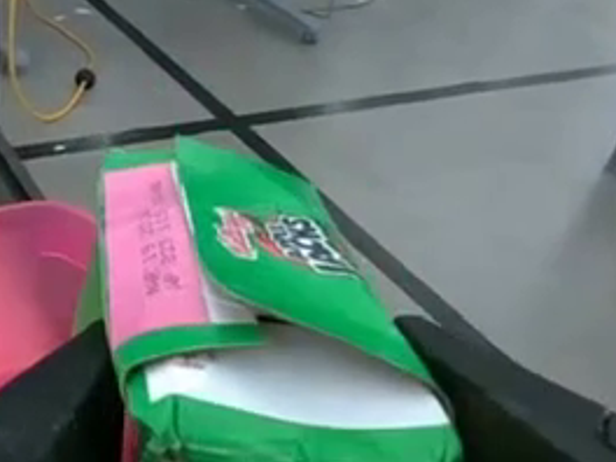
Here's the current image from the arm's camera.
Which one is more in the foreground, the surface at <281, 374> or the surface at <5, 267>?
Answer: the surface at <281, 374>
Which one is more in the foreground, the surface at <498, 197> or the surface at <211, 393>?
Answer: the surface at <211, 393>
Which one is more in the foreground, the surface at <220, 227> or the surface at <507, 411>?
Answer: the surface at <507, 411>
Give me the depth of the green carton at <250, 355>. Round it.
Answer: 3 in
How far away from the viewer does the surface at <232, 295> sit? Round it.
Answer: 4 in
How distant is the green carton at <250, 355> from the surface at <498, 197>? Round it.
Answer: 90 in
